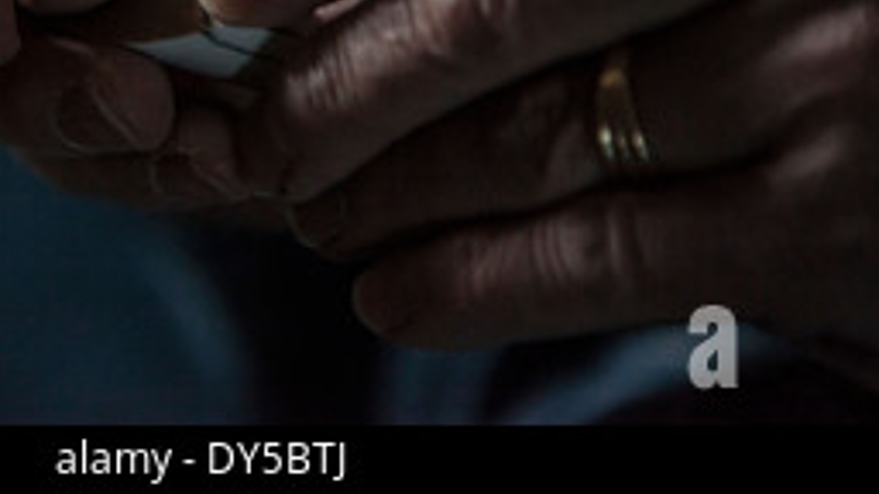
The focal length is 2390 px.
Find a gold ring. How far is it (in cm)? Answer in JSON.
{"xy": [619, 121], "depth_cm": 40.8}
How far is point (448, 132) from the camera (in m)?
0.42
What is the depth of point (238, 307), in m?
0.55
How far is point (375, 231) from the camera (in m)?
0.43
